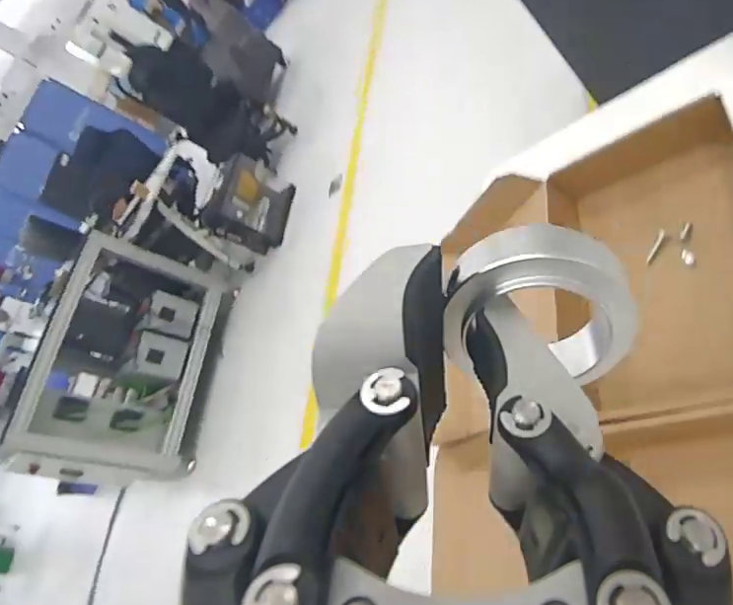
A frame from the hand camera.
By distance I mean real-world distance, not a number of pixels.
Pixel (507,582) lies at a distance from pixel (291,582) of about 57.6 centimetres.
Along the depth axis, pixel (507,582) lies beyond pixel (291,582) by 46.6 centimetres.
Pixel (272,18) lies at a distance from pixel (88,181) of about 401.3 centimetres.
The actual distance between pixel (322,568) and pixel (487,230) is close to 67.1 centimetres.
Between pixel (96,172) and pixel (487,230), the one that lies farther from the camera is pixel (96,172).
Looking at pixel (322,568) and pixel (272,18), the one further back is pixel (272,18).
